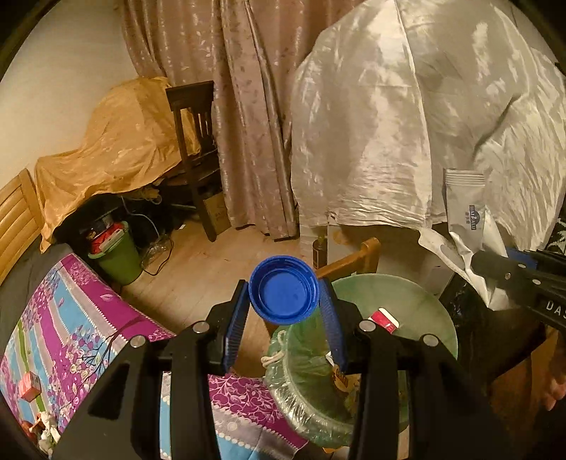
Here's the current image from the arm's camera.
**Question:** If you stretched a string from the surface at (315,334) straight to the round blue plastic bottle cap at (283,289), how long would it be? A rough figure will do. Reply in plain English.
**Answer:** Around 25cm.

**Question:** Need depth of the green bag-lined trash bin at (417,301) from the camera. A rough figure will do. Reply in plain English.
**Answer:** I'd say 29cm.

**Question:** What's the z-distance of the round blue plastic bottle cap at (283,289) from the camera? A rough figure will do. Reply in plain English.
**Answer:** Depth: 12cm.

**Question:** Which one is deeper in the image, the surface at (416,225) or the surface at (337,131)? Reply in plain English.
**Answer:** The surface at (337,131) is further.

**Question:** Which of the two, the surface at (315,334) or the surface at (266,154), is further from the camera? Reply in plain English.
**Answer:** the surface at (266,154)

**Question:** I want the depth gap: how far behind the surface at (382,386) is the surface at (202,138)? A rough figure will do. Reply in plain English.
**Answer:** By about 105cm.

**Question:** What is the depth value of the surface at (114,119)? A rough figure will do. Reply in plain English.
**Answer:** Depth: 98cm.

